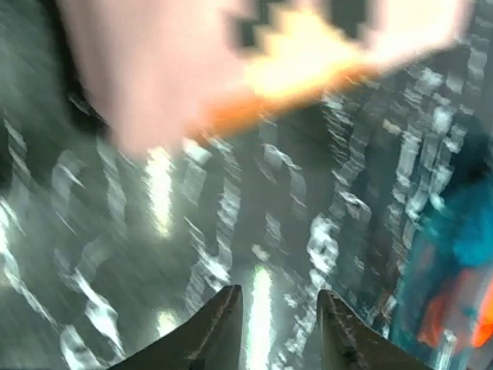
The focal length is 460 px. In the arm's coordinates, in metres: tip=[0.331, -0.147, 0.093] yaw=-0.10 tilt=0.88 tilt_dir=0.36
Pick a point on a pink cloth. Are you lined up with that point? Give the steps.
Pink cloth: pixel (147, 12)
Where the gripper would land if lowered straight down: (139, 216)
Gap right in the picture ≈ -0.003 m
Gap up in the picture ≈ 0.080 m
Picture right, in the arm's axes = (cos(yaw), sin(yaw)) = (cos(-0.10), sin(-0.10)) = (0.995, -0.100)
Picture up, in the arm's axes = (-sin(yaw), cos(yaw)) = (0.100, 0.995)
Move = gap right × picture right + gap up × picture up = -0.003 × (0.995, -0.100) + 0.080 × (0.100, 0.995) = (0.005, 0.080) m
Target = tip + move = (0.331, -0.147) + (0.005, 0.080) = (0.336, -0.067) m
Distance to move = √(0.005² + 0.080²) = 0.080 m
Lined up (within 0.02 m)? 0.080 ≥ 0.02, so no
